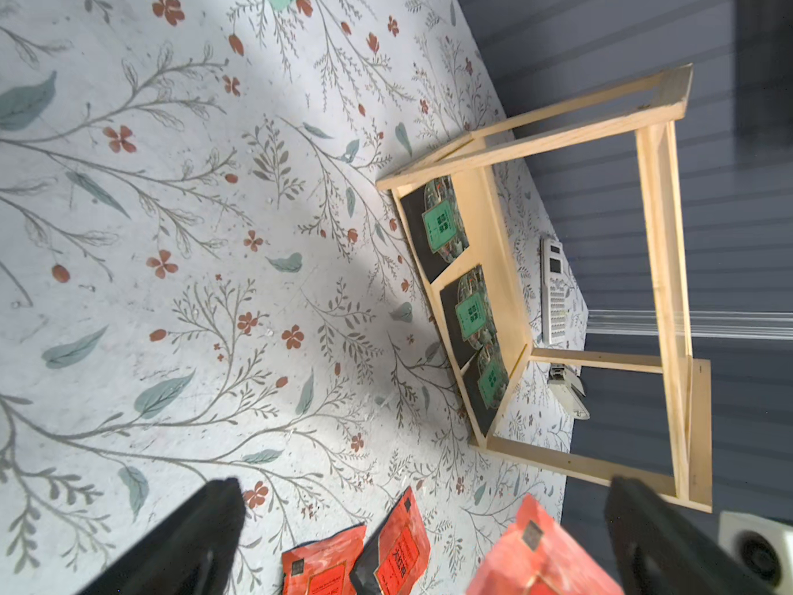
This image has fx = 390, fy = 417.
> By how much should the gripper move forward to bring its tips level with the red tea bag at [318, 594] (millimetres)?
91
> Looking at the gripper, is the buried red bag at [391, 563] off to its left or its right?
left
> Which side would I find the red tea bag at [318, 594] on relative to my fingers, left or right?
left
